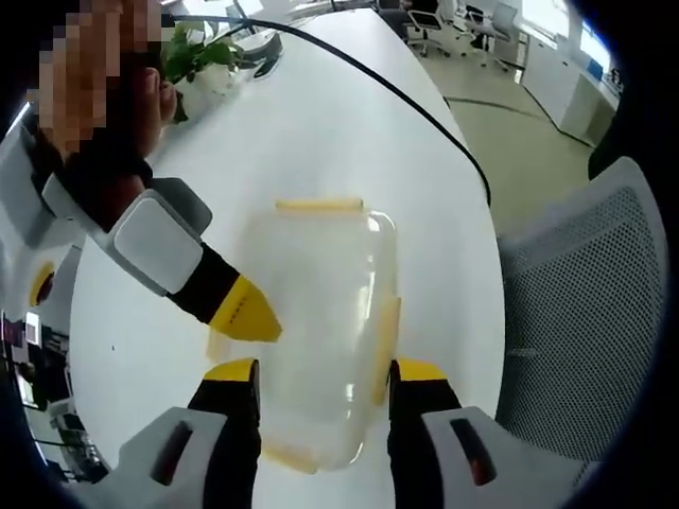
Along the viewing direction, how far away is the spot at pixel (502, 132)?
Answer:
Roughly 107.3cm from the viewpoint.
Along the viewing direction, how far away is the white table at (349, 138)?
Answer:
Roughly 26.4cm from the viewpoint.
Along the viewing direction, how far away is the spot at pixel (363, 117)?
Answer:
Roughly 27.5cm from the viewpoint.
Along the viewing direction, how far away is the spot at pixel (493, 115)?
Answer:
Roughly 113.2cm from the viewpoint.
Along the viewing direction, how far away is the spot at pixel (442, 183)?
Answer:
Roughly 21.4cm from the viewpoint.
Along the viewing direction, how far away is the spot at pixel (299, 130)?
Answer:
Roughly 29.2cm from the viewpoint.
Please determine whether the spot at pixel (515, 245) is closer to the camera than the spot at pixel (497, 163). Yes or no?
Answer:
Yes
